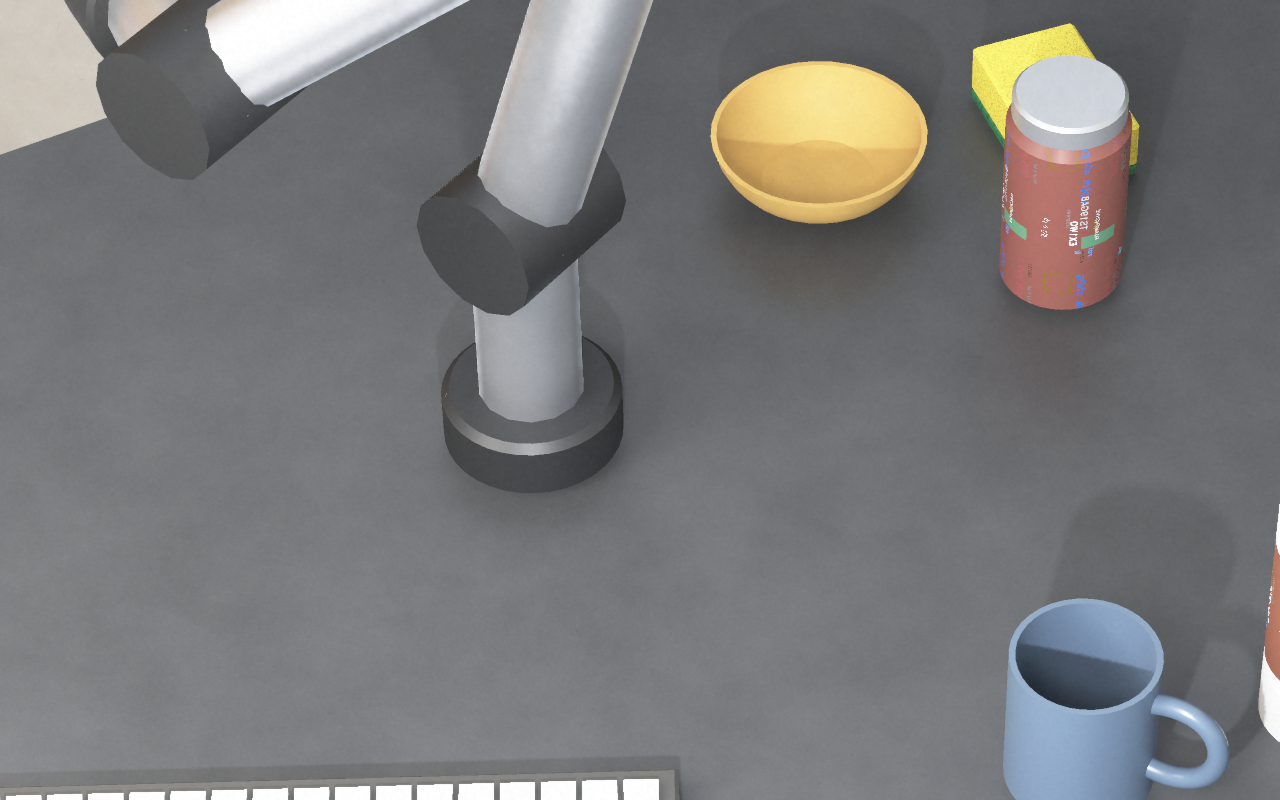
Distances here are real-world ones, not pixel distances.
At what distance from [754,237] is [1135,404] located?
22.7cm

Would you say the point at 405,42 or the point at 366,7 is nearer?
the point at 366,7

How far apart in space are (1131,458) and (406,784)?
0.41 meters

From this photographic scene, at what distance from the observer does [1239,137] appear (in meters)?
2.48

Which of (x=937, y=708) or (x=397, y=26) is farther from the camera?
(x=937, y=708)

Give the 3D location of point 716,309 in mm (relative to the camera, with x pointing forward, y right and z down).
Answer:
(2402, 39, -46)

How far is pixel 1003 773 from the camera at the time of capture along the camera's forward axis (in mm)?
2182

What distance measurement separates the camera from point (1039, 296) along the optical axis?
2.38m

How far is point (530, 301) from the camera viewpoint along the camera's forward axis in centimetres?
224.2

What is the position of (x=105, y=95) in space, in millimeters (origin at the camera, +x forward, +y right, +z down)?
(2118, -241, -137)

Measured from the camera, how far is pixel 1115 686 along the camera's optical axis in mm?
2182

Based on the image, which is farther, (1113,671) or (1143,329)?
(1143,329)

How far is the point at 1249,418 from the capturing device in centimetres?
233.9

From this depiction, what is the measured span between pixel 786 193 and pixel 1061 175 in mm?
188

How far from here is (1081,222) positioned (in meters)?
2.35

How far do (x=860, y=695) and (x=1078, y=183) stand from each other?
0.958 feet

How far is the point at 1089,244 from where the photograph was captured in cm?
235.8
